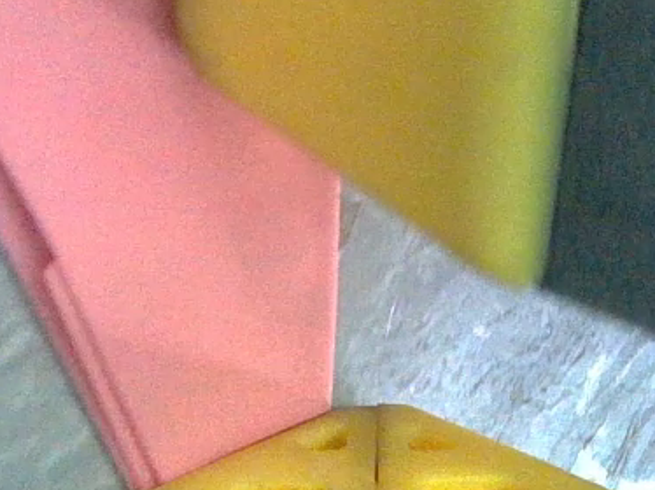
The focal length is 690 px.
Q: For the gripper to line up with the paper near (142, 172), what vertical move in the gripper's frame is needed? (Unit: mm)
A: In the end effector frame, the vertical misalignment between the approach axis and the paper near (142, 172) is 44 mm up.
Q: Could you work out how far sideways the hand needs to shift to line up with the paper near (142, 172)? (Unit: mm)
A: The arm's lateral step to align the jaws with the paper near (142, 172) is 22 mm to the left.
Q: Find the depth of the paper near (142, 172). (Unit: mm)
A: From the lens, the paper near (142, 172) is about 66 mm away.
